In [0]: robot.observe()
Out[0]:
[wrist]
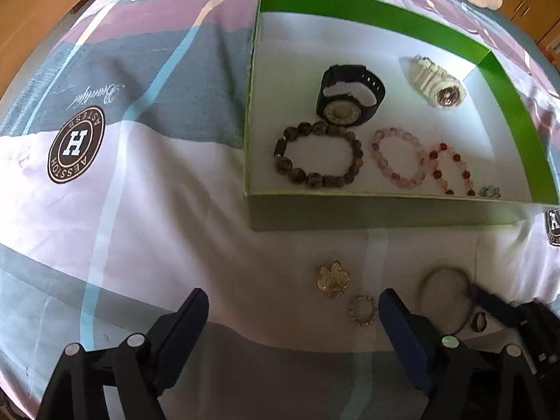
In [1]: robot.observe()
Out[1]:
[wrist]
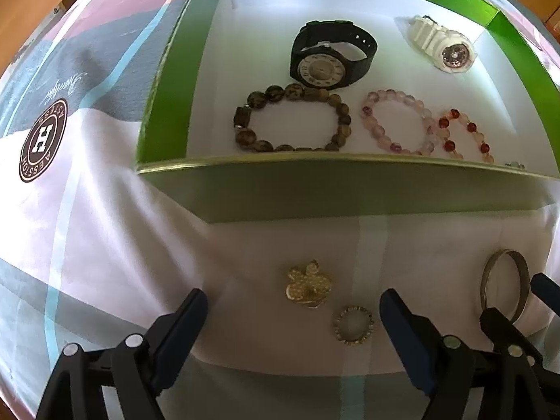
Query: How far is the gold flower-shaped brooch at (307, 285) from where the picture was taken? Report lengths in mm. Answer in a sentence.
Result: It's 115 mm away.
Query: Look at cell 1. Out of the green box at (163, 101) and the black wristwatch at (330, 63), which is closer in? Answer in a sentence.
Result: The green box is closer to the camera.
